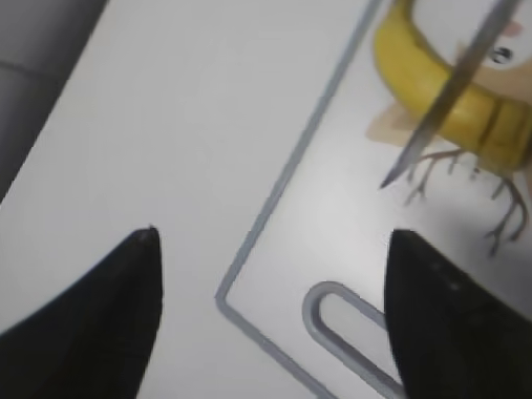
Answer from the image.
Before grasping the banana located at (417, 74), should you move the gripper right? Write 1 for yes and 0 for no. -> 1
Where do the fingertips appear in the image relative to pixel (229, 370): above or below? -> Above.
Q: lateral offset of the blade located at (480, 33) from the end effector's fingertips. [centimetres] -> Right: 12.6 centimetres.
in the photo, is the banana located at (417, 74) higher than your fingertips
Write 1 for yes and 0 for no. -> 1.
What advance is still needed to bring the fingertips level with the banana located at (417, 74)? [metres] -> 0.183 metres.
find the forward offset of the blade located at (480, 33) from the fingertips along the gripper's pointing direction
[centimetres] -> 21.1 centimetres.
